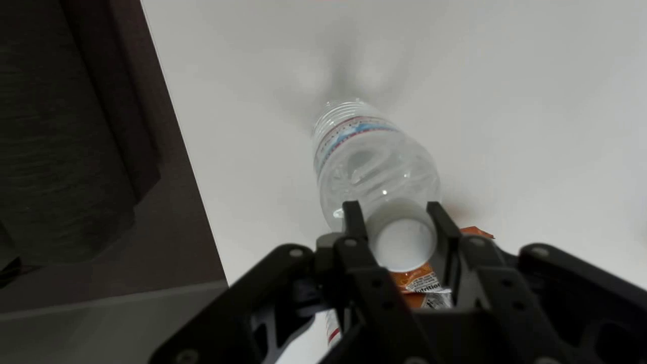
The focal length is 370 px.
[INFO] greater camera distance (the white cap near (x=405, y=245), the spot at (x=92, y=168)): the spot at (x=92, y=168)
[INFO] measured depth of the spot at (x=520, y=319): 8 centimetres
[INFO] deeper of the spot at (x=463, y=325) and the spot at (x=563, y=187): the spot at (x=563, y=187)
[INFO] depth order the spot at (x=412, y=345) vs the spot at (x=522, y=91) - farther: the spot at (x=522, y=91)
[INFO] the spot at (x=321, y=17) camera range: 30 centimetres
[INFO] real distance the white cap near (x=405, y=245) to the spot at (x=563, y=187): 31 centimetres
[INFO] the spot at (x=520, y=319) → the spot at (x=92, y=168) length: 83 centimetres
